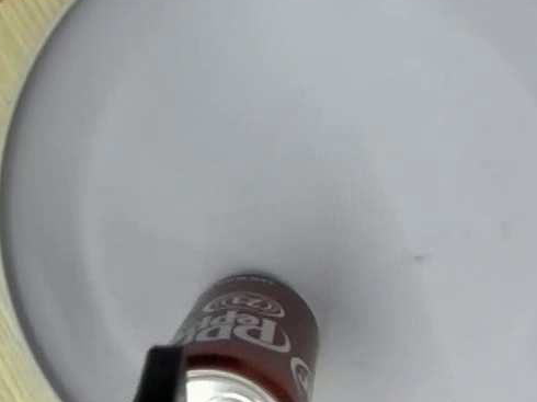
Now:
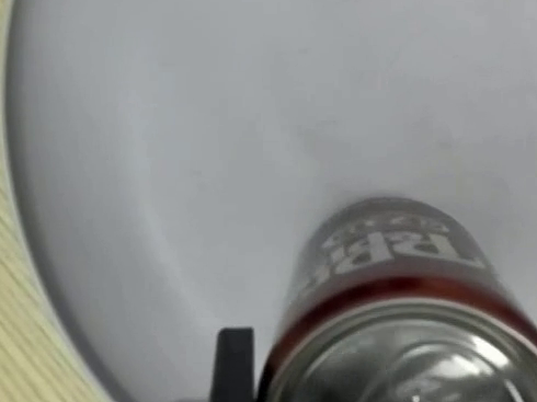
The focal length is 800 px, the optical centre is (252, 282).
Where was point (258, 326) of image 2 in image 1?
[151, 337]
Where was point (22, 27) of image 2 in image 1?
[27, 99]
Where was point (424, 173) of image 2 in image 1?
[284, 261]
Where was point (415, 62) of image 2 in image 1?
[293, 188]
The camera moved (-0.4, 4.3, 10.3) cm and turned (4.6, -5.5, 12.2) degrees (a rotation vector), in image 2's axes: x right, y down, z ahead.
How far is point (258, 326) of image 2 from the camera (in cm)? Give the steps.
Match in image 1: (151, 337)
Lens distortion: small
Without the rotation = (151, 337) rotated by (-4.6, 5.5, -12.2) degrees = (248, 413)
Shift in y = 413 - 326 = 87 px
Pixels from centre = 413 - 282 = 131 px
Depth = (focal length * move down - pixels from centre * move ahead) / shift = (800 * 4.3 - 131 * 10.3) / 87 = (3440 - 1349.3) / 87 = 2090.7 / 87 = 24.0 cm
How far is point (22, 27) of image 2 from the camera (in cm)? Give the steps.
Match in image 1: (27, 99)
Lens distortion: small
Without the rotation = (27, 99) rotated by (-4.6, 5.5, -12.2) degrees = (84, 210)
Shift in y = 210 - 27 = 183 px
Pixels from centre = 210 - 282 = -72 px
Depth = (focal length * move down - pixels from centre * move ahead) / shift = (800 * 4.3 - (-72) * 10.3) / 183 = (3440 - (-741.6)) / 183 = 4181.6 / 183 = 22.9 cm
